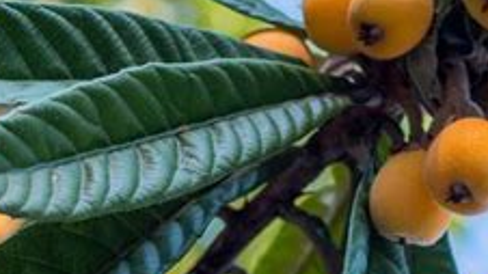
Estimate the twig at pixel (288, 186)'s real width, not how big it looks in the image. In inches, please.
Close to 0.4 inches.
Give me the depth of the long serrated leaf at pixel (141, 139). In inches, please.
It's roughly 28.3 inches from the lens.
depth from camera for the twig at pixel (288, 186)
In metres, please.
The depth is 0.833 metres.
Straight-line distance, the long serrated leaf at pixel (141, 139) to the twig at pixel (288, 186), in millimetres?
Somewhere around 126 millimetres.
